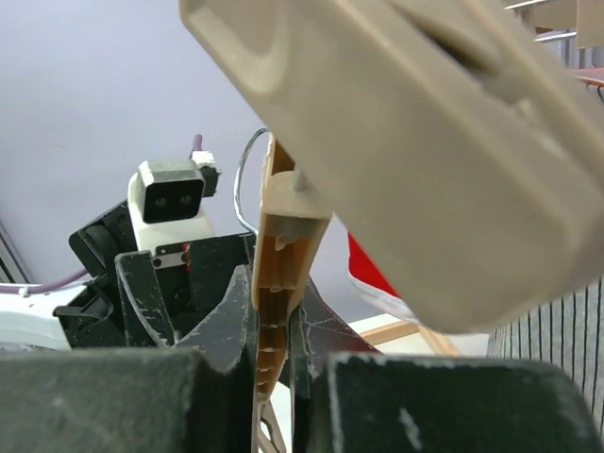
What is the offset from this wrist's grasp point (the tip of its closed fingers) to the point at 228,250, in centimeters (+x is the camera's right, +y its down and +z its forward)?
(-4.4, 0.0, 14.8)

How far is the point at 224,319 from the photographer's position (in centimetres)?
9.2

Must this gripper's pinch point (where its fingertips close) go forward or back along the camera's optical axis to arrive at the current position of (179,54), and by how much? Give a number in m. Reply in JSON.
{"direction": "forward", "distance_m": 0.472}

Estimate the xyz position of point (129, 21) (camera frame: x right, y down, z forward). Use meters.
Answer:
(-0.259, -0.308, 0.597)

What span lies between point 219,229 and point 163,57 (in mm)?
299

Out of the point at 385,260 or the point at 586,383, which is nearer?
the point at 385,260

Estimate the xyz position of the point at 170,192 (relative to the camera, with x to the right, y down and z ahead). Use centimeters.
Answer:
(-8.9, -2.3, 27.2)

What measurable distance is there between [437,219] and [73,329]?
39.7cm

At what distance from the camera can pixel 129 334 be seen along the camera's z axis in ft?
0.839

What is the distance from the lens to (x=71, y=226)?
0.697 m

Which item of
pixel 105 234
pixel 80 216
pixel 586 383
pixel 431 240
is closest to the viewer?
pixel 431 240

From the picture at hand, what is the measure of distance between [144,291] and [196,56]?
49.0cm

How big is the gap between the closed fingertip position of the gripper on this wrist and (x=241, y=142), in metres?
0.563

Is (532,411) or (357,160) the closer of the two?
(532,411)

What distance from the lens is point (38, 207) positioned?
2.224 ft

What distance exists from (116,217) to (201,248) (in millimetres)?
91

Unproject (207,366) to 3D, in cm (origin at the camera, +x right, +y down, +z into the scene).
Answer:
(-0.8, 1.3, 3.6)

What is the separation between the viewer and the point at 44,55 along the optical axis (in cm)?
59.8

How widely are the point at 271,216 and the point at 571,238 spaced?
54 mm

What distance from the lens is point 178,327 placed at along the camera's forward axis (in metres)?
0.269

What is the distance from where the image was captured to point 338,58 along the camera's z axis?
2.46 inches

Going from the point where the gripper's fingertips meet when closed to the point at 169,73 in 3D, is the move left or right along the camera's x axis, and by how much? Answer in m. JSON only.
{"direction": "left", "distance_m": 0.199}

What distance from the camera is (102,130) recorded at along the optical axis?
0.647 m

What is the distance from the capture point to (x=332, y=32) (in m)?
0.062

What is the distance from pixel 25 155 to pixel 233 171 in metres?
0.342

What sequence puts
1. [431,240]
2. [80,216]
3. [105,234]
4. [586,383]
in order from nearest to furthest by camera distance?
1. [431,240]
2. [586,383]
3. [105,234]
4. [80,216]

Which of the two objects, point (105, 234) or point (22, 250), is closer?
point (105, 234)
